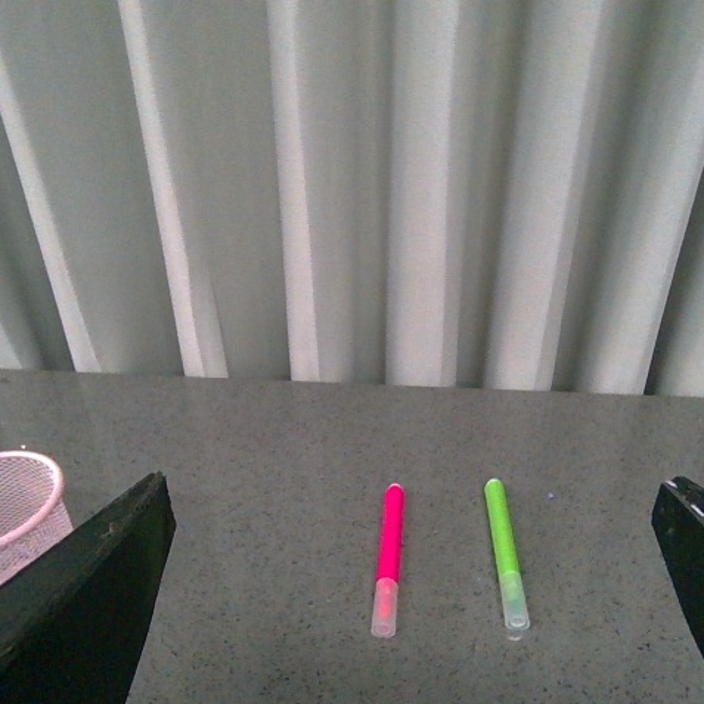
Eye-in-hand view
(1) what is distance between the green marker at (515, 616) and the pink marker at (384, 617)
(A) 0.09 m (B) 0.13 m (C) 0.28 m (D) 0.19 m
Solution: (A) 0.09 m
